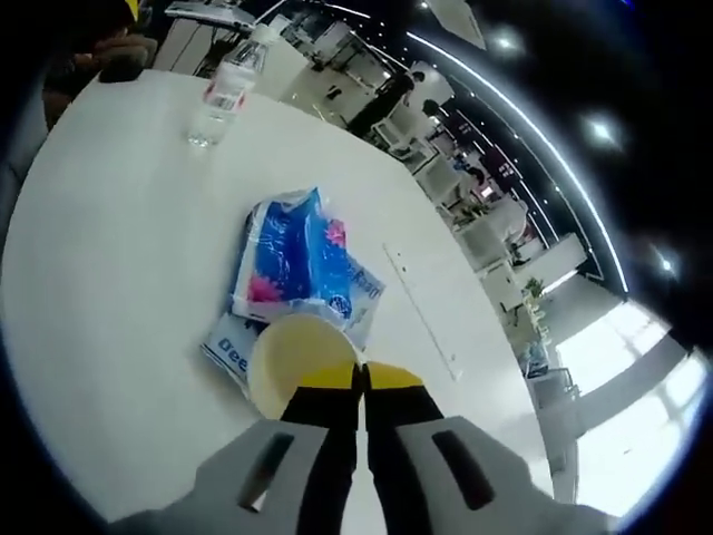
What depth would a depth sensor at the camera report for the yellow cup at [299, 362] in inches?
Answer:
5.0
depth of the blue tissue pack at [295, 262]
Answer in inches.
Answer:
7.6
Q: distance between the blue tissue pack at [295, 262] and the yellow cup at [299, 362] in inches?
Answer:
3.5
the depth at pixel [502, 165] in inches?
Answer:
98.3
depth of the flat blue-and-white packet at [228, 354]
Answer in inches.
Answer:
5.6
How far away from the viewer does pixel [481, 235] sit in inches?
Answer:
75.7
